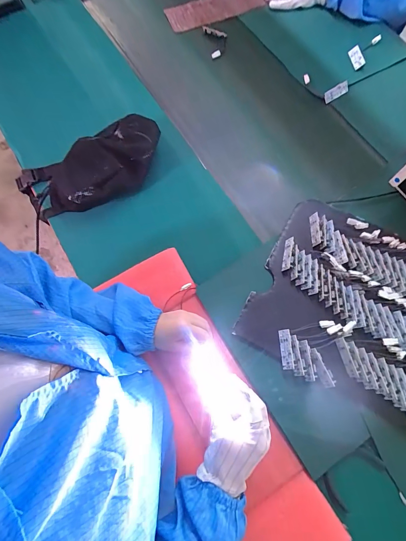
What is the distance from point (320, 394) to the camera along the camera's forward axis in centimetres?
49.2

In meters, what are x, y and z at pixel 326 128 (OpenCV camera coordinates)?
(0.333, -0.382, 0.802)

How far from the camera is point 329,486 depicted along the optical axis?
0.466 metres

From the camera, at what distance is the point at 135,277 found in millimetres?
568

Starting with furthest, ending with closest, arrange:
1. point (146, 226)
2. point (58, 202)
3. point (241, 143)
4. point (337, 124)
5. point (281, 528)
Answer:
point (241, 143) > point (337, 124) > point (146, 226) > point (58, 202) > point (281, 528)

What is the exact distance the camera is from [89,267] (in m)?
0.794

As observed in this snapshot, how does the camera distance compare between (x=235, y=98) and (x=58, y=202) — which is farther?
(x=235, y=98)

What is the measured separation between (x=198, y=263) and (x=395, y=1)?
0.846 m

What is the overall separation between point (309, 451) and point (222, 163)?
856 mm

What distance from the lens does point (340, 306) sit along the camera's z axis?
20.53 inches

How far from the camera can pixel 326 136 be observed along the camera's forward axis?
824mm

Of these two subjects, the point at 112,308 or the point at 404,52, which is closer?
the point at 112,308

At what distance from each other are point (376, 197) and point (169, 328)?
51.8cm

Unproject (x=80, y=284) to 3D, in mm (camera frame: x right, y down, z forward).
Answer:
(-202, 23, 491)

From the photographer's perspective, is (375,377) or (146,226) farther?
(146,226)

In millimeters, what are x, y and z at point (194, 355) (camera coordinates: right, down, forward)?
(-13, 131, 463)

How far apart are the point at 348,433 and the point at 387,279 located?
27.4cm

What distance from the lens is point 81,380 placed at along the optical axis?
0.914 feet

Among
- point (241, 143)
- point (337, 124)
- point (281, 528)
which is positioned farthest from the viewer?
point (241, 143)

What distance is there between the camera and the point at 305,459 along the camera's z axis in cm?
47.8

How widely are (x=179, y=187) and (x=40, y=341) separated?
0.481m

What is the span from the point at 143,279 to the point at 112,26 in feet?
2.535

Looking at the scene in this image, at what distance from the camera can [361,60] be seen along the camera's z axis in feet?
2.454
